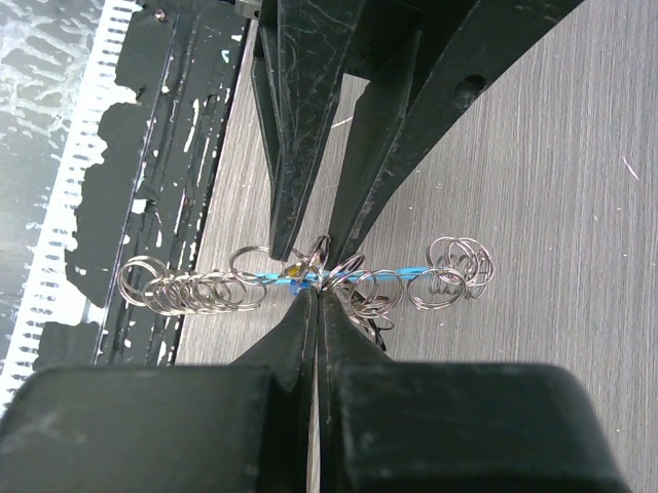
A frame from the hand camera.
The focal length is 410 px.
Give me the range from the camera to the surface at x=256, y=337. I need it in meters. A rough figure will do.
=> I'd estimate 0.33 meters.
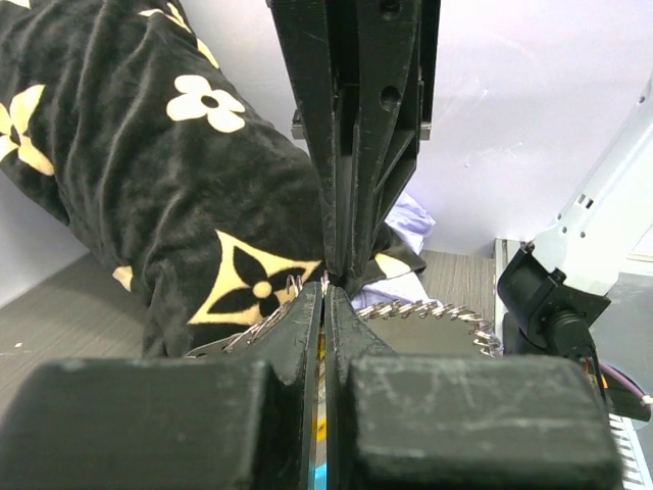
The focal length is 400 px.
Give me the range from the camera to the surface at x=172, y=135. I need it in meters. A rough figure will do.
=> I'd estimate 0.47 meters.
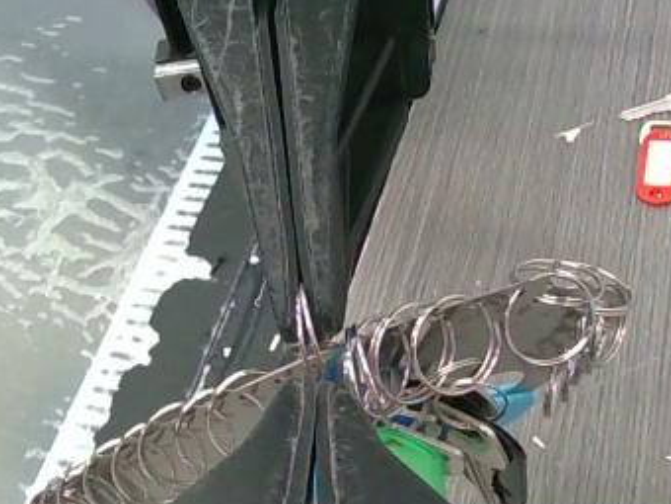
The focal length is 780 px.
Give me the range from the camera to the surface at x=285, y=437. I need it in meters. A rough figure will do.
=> I'd estimate 0.11 meters.
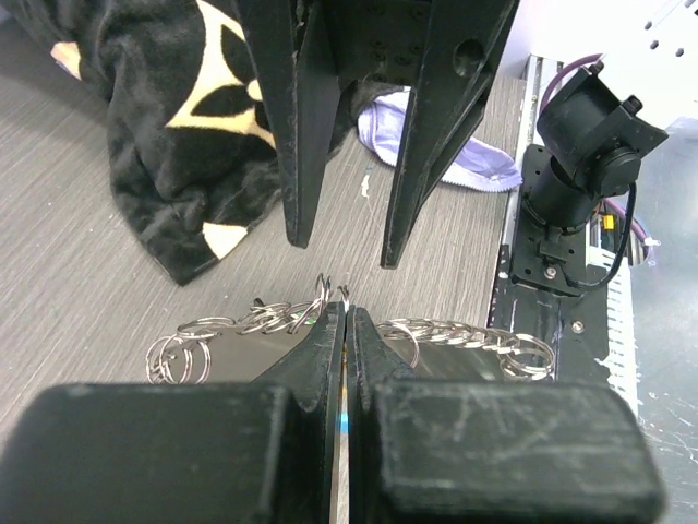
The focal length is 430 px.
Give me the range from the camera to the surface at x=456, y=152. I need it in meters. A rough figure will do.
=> I'd estimate 0.18 meters.
